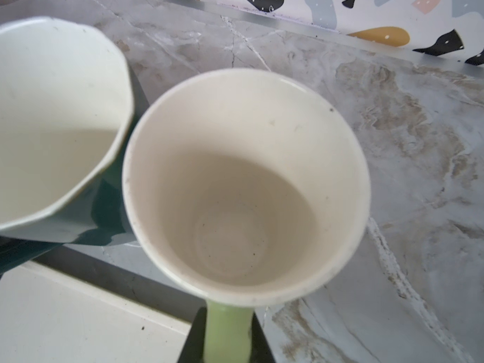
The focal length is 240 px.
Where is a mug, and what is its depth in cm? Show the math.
Pixel: (24, 114)
Opposite edges: (15, 265), (29, 18)
Apparent size = √((29 - 15)² + (265 - 18)²) = 247 px
True size ≈ 11.4 cm
Depth = focal length · true size / apparent size = 240 · 11.4 / 247 = 11.1 cm
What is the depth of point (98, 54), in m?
0.102
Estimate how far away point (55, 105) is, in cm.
12.3
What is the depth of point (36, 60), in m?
0.105
